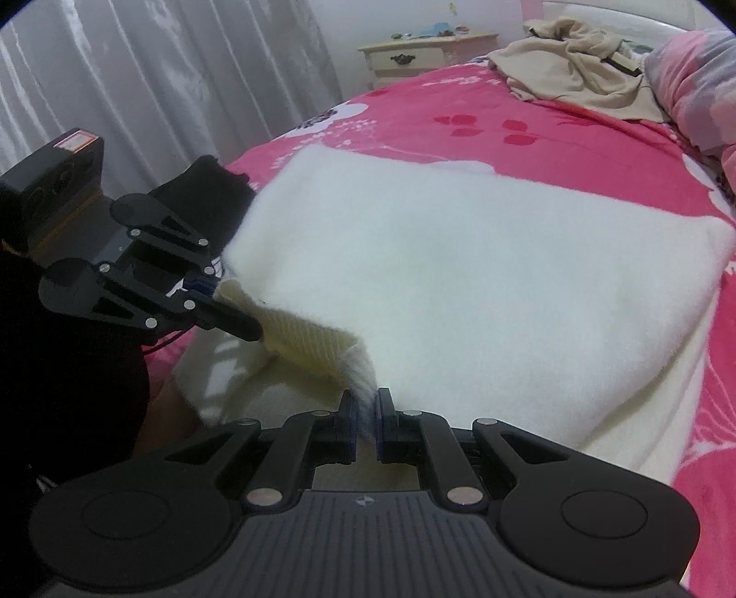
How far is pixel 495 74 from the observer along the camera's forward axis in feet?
2.19

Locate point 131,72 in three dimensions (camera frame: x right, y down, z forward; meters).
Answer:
(-0.890, -0.907, 0.837)

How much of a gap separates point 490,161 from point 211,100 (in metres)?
1.26

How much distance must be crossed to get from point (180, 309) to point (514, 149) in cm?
42.3

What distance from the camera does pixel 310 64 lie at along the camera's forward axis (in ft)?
4.13

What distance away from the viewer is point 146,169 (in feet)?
3.50

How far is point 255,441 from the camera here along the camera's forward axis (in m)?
0.08

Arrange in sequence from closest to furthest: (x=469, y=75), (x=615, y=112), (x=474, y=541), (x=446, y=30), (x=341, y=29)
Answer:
(x=474, y=541)
(x=615, y=112)
(x=469, y=75)
(x=446, y=30)
(x=341, y=29)

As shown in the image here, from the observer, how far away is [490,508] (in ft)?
0.17

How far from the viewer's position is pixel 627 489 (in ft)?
0.15

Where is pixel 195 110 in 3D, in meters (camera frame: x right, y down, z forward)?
(-0.678, -0.797, 1.080)

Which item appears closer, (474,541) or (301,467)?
(474,541)

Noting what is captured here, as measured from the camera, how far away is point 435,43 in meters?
1.03

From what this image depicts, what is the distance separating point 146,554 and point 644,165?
21.00 inches

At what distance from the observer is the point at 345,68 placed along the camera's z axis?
141.3cm

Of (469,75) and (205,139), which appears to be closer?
(469,75)

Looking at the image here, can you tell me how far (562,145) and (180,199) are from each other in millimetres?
543
